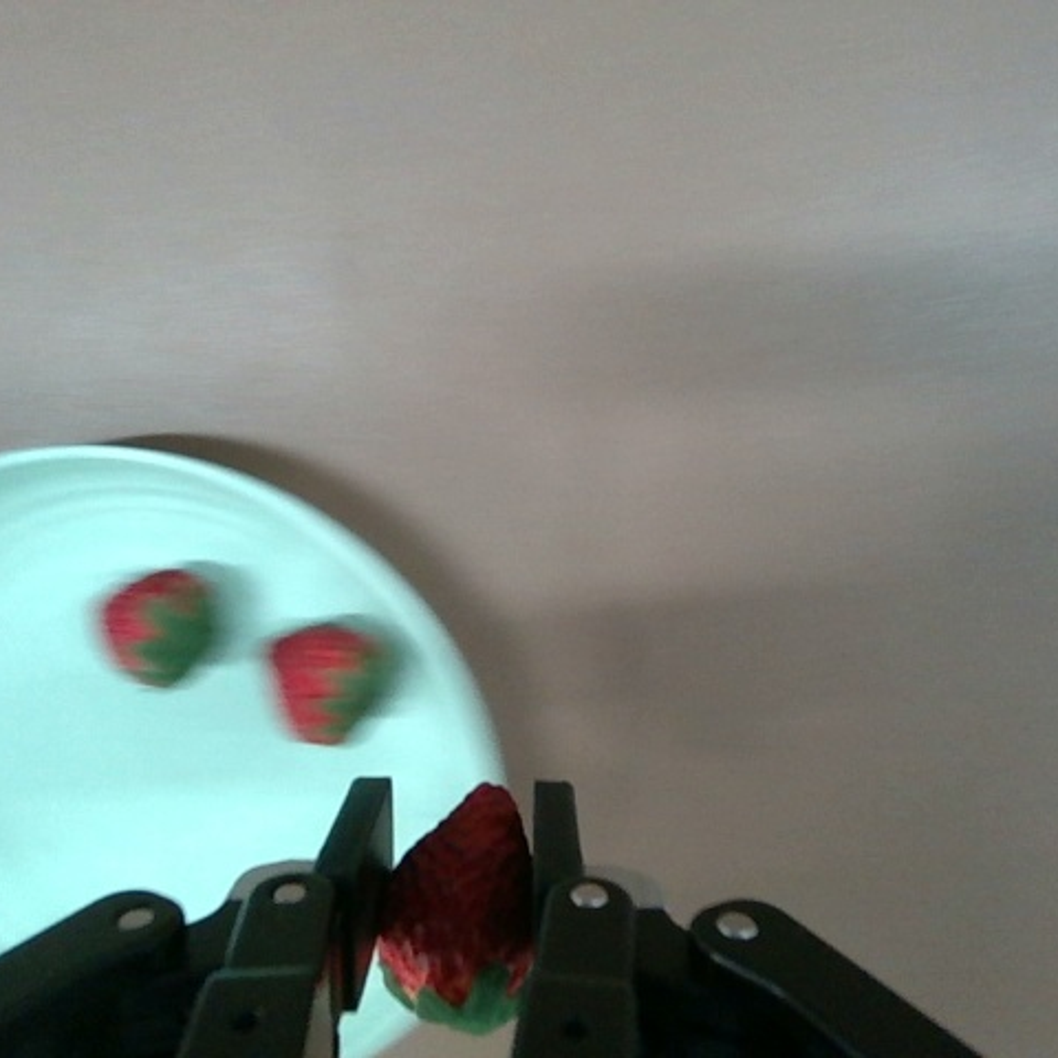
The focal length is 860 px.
Is the red strawberry at 157,622 too wide to fit between gripper fingers that open to 5.5cm?
=> no
Which horizontal direction should the red strawberry at 157,622 be moved so that it is in the centre of the image, not off to one side?
=> right
